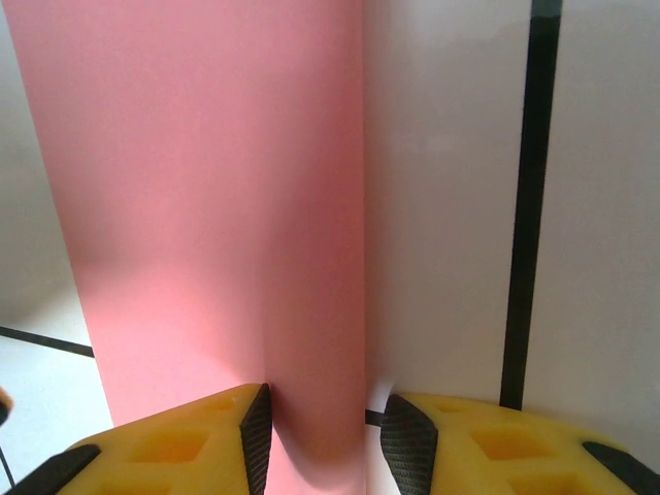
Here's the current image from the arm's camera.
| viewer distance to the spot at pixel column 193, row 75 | 2.9 inches |
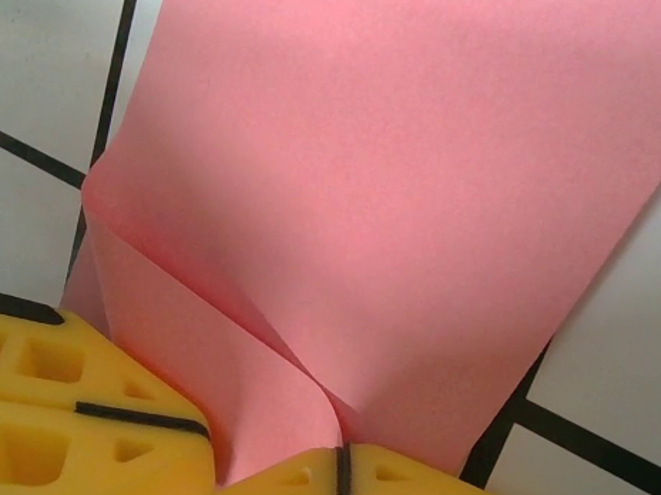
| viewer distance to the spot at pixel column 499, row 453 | 3.2 inches |
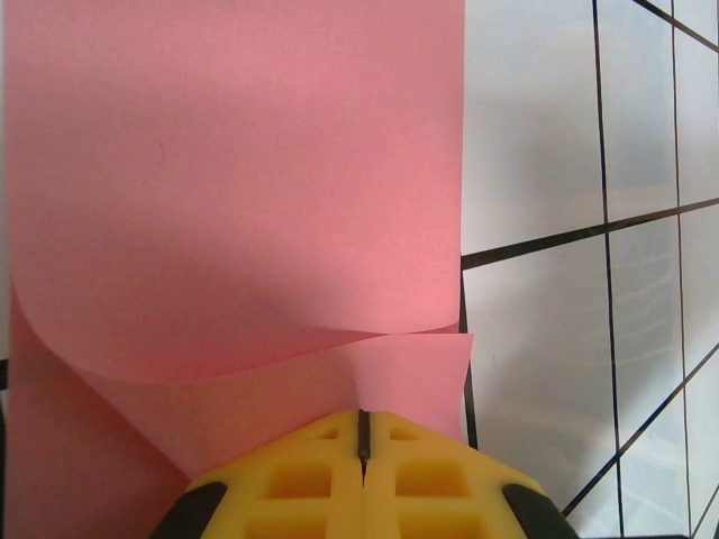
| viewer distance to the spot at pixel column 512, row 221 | 5.4 inches |
